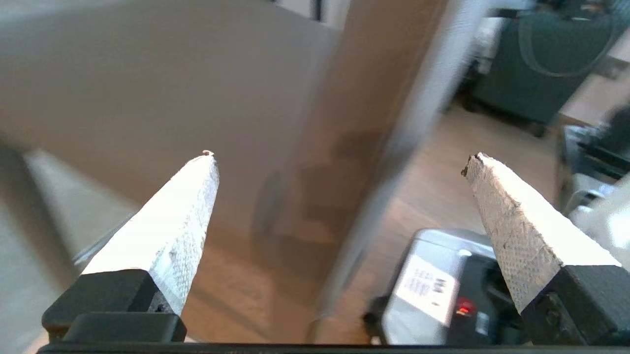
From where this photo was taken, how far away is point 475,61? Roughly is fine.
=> roughly 136 cm
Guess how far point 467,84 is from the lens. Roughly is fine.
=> roughly 143 cm
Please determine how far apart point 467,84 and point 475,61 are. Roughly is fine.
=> roughly 10 cm
